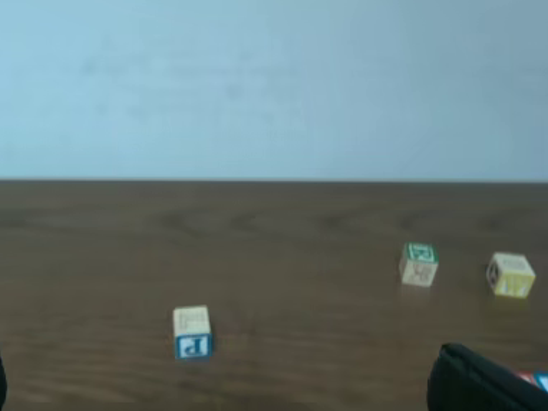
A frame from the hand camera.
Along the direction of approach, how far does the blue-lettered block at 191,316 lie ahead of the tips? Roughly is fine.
24 cm more.
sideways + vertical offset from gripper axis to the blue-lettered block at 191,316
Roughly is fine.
It's 2 cm left and 19 cm down.
